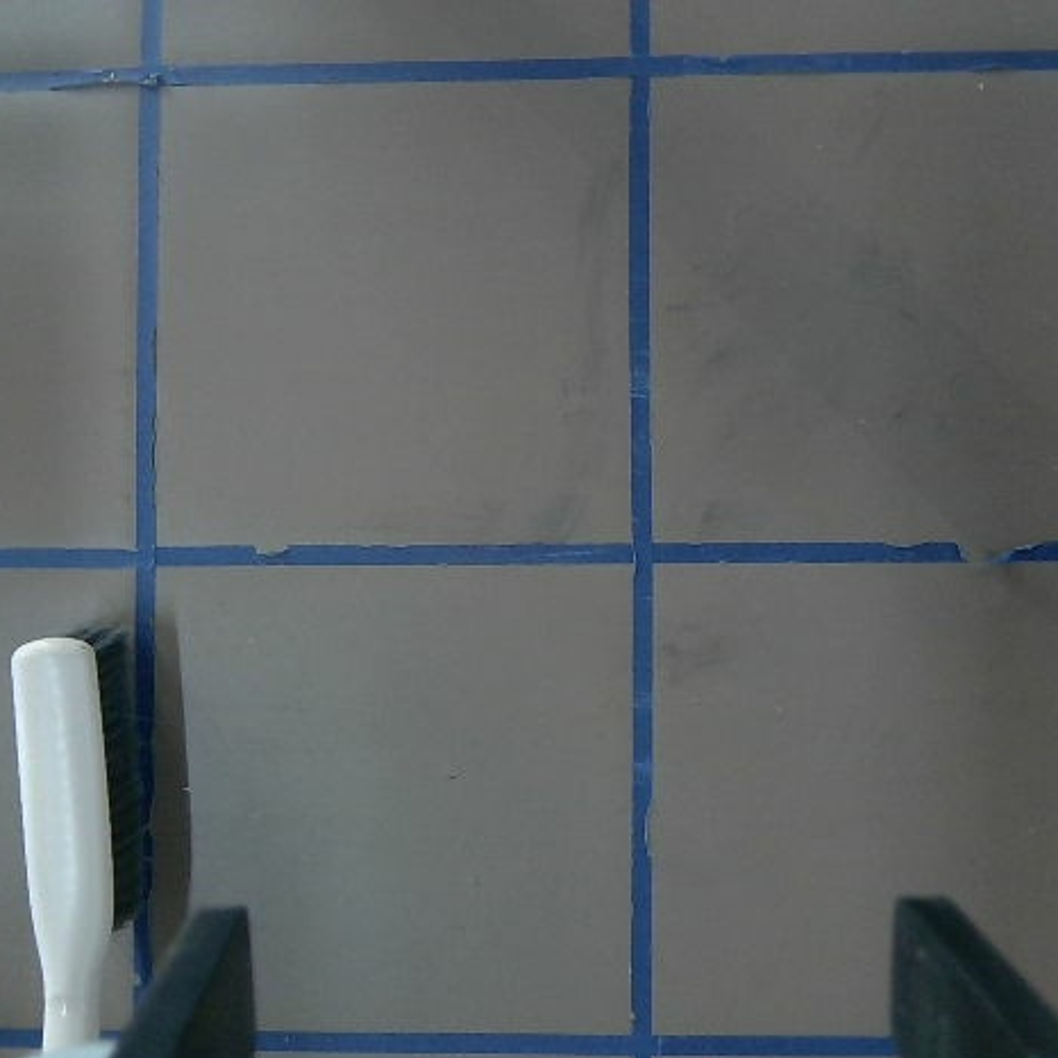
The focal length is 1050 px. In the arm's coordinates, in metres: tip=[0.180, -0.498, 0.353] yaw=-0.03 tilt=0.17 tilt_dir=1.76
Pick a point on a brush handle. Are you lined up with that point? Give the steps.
Brush handle: pixel (57, 691)
Where the gripper would land: (543, 714)
Offset right in the image ≈ -0.214 m
Offset up in the image ≈ 0.018 m
Image right, in the arm's axes = (cos(yaw), sin(yaw)) = (cos(-0.03), sin(-0.03)) = (1.000, -0.030)
Image up, in the arm's axes = (-sin(yaw), cos(yaw)) = (0.030, 1.000)
Move = offset right * image right + offset up * image up = -0.214 * (1.000, -0.030) + 0.018 * (0.030, 1.000) = (-0.213, 0.024) m
Target = tip + move = (0.180, -0.498) + (-0.213, 0.024) = (-0.033, -0.474) m
Length of the move = sqrt((-0.213)^2 + 0.024^2) = 0.214 m
Lined up (within 0.02 m)? 0.214 >= 0.02, so no
